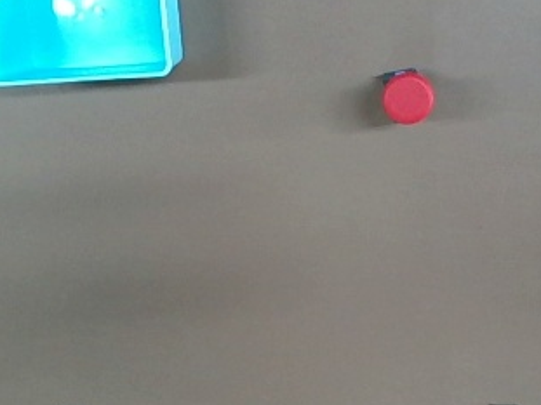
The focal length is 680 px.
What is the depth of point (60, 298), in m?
0.610
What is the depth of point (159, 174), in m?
0.589
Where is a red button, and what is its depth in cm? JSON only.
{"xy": [407, 92], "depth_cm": 50.8}
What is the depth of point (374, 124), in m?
0.580
